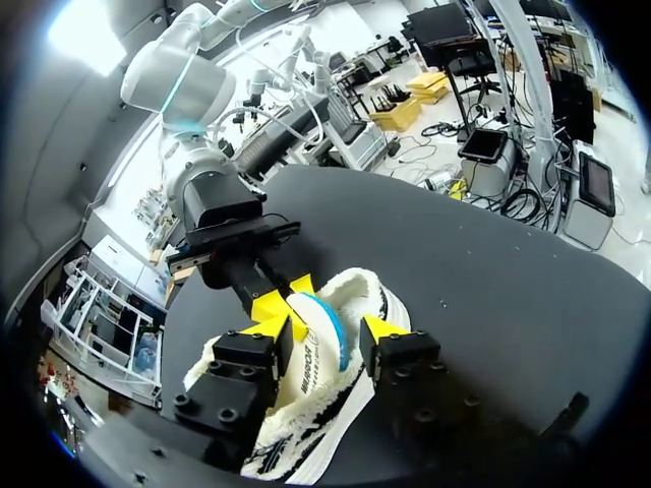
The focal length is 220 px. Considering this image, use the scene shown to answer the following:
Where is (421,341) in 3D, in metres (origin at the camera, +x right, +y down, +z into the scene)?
(0.040, 0.043, 0.078)

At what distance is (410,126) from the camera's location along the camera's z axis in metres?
1.850

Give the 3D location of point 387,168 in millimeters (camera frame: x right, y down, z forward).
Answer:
(487, -583, 1658)

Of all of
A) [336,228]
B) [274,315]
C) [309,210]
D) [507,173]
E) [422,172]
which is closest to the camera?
[274,315]

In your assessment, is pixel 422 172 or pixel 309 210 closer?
pixel 309 210

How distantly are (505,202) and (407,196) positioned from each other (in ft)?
2.895

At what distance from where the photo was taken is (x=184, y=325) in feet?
1.350

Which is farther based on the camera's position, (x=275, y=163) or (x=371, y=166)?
(x=371, y=166)

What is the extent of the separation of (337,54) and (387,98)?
3797mm

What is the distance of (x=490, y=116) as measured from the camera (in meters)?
0.726

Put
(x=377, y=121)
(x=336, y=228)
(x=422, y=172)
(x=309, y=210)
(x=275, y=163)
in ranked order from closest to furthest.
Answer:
(x=336, y=228)
(x=309, y=210)
(x=275, y=163)
(x=422, y=172)
(x=377, y=121)

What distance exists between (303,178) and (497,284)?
16.32 inches

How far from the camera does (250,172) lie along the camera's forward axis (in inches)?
45.19

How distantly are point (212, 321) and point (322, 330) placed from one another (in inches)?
12.59

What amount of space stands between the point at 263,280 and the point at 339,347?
6.8 centimetres

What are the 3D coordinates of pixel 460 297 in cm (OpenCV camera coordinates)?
(10.3, 4.5, 13.9)

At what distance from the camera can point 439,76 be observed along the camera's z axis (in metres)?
1.762

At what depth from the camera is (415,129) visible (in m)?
1.776

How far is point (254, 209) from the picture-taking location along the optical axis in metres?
0.187

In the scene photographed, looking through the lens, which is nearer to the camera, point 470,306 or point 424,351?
point 424,351

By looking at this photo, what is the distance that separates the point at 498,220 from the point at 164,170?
0.374m

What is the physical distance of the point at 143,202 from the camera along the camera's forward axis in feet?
11.123

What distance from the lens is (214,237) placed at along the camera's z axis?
14.7cm
